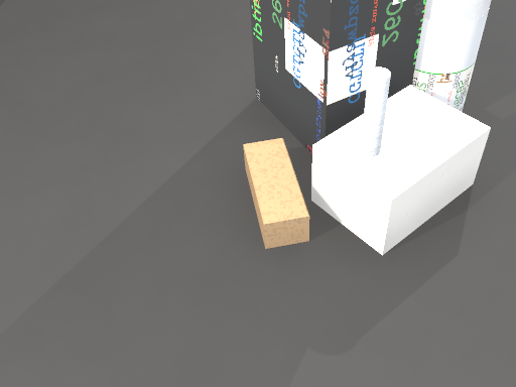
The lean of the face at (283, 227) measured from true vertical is 0°.
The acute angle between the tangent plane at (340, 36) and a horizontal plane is 90°.
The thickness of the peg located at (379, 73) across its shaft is 1.2 cm.
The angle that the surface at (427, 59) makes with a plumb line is 0°.
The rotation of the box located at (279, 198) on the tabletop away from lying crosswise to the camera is 79°.
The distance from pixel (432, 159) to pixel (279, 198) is 9.9 cm.
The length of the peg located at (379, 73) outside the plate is 5.7 cm.
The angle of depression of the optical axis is 46°.
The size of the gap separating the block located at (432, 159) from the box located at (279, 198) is 1.1 cm.
